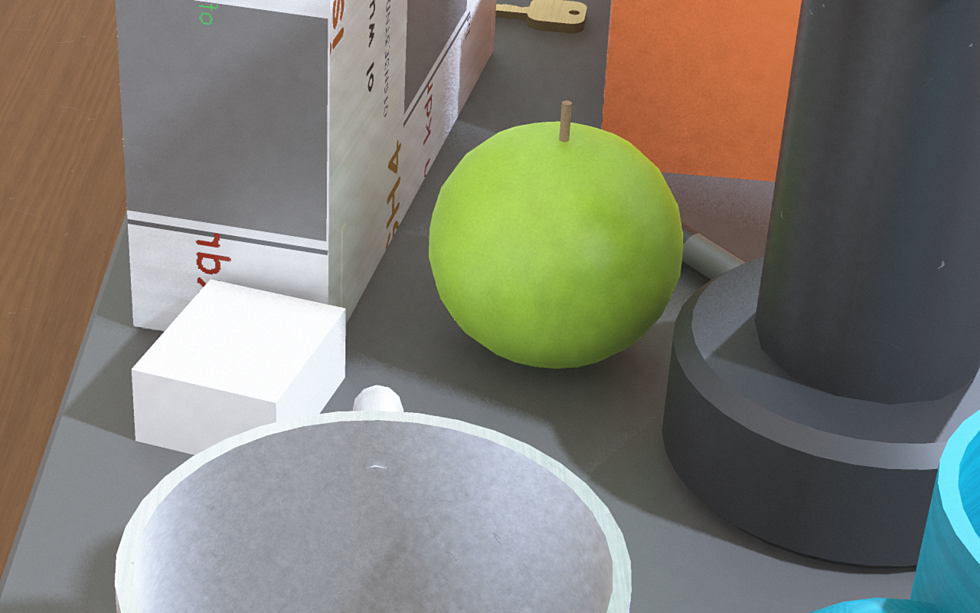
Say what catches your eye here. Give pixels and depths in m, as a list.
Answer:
- key (548, 15): 0.685 m

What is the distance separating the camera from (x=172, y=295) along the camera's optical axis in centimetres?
49.8

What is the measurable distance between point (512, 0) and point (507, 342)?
0.841 ft

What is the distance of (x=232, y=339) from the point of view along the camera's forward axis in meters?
0.467

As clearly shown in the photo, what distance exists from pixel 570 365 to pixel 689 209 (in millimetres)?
106

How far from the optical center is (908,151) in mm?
400

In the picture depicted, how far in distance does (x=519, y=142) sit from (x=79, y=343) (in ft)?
4.170

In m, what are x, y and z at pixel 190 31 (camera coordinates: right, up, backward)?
(-0.071, 0.065, -0.457)

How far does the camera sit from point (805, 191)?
41.9 centimetres

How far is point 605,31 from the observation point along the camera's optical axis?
68.5 centimetres

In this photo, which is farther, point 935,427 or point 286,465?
point 935,427

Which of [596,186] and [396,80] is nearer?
[596,186]

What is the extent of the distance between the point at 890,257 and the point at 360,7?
14.7 cm

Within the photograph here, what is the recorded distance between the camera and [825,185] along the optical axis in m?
0.413

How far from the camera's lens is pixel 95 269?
1801 mm

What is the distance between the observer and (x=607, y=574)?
1.055ft

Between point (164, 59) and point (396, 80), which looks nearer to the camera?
point (164, 59)

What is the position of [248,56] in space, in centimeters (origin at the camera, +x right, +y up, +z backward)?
(-5.7, 5.9, -45.7)
